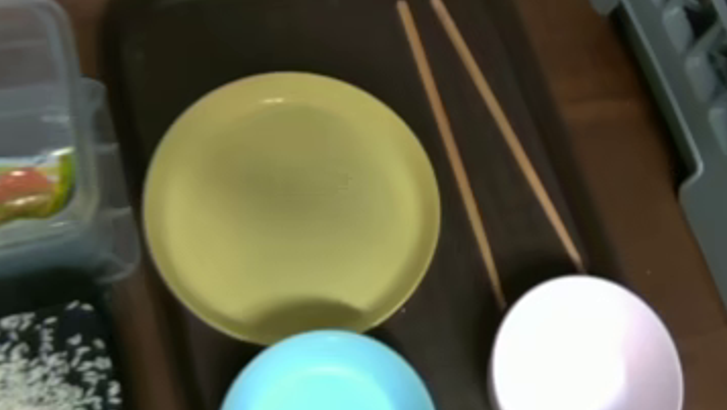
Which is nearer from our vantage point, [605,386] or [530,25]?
[605,386]

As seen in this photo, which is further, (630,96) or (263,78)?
(630,96)

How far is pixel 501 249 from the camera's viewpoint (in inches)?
17.52

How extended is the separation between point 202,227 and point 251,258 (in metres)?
0.04

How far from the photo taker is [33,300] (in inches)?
15.26

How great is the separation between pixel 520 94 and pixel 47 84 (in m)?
0.32

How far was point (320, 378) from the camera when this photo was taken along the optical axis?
1.285 feet

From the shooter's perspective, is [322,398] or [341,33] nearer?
[322,398]

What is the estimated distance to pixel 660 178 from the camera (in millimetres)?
486

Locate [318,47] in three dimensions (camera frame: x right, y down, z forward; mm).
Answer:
(-31, -110, 481)

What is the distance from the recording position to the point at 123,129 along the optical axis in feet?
1.44

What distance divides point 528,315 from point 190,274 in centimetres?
20.9

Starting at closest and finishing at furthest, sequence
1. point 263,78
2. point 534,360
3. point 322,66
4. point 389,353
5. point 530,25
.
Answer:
1. point 389,353
2. point 534,360
3. point 263,78
4. point 322,66
5. point 530,25

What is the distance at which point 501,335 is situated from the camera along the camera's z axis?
0.38 m

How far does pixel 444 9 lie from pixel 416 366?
264mm

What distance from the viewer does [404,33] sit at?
495mm

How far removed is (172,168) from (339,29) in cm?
16.0

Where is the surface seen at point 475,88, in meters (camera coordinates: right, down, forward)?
(0.081, -0.083, 0.486)

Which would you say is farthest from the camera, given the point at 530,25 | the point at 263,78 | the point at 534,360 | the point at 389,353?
the point at 530,25

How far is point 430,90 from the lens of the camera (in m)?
0.48

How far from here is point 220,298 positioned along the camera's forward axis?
0.40m

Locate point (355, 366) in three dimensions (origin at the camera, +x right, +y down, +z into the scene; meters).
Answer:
(-0.005, 0.095, 0.383)

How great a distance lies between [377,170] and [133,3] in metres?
0.21
